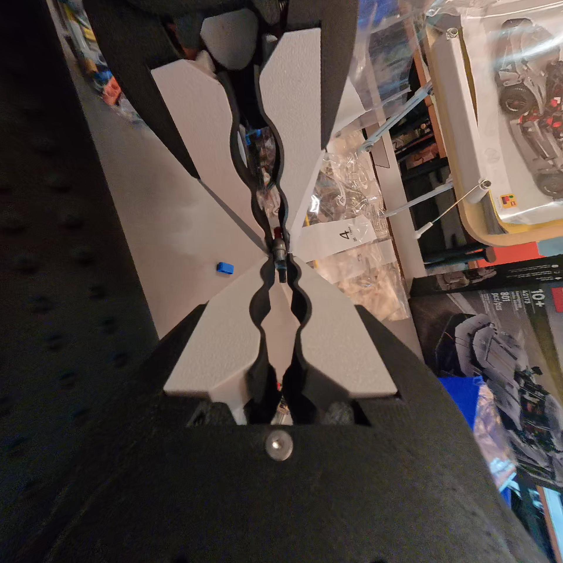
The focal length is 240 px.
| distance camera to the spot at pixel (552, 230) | 28.7 cm |
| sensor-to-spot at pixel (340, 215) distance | 32.9 cm |
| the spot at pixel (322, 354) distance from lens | 7.4 cm |
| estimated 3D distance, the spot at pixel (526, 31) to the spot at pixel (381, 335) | 45.0 cm |
